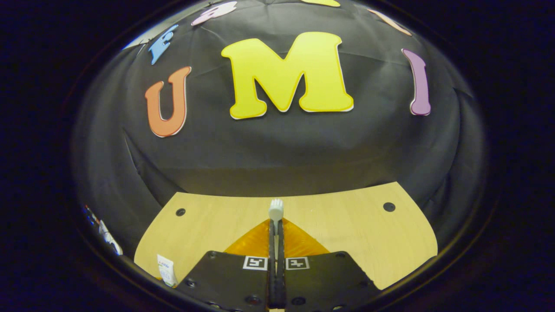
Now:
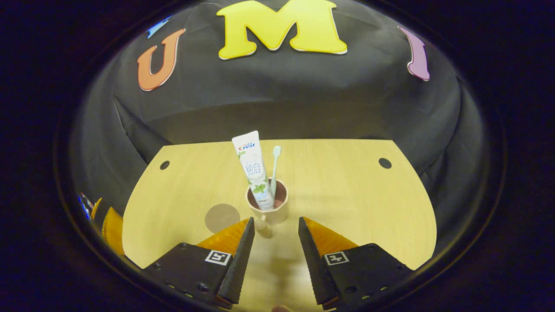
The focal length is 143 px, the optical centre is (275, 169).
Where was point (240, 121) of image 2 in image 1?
[254, 182]
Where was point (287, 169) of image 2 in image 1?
[298, 223]
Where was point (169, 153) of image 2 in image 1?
[184, 200]
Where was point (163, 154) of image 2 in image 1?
[177, 201]
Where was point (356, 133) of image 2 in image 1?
[362, 183]
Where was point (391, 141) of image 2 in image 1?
[395, 182]
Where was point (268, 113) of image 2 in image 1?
[280, 174]
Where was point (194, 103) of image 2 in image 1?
[209, 160]
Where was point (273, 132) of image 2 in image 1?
[285, 190]
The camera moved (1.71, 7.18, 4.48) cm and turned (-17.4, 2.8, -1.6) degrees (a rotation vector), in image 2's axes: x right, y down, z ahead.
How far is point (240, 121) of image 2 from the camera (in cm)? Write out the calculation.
Same point in image 1: (254, 182)
Lens distortion: too large to triangulate
Estimated depth ≈ 43.1 cm
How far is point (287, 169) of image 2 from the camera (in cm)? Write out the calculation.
Same point in image 1: (298, 223)
Lens distortion: too large to triangulate
Estimated depth ≈ 38.6 cm
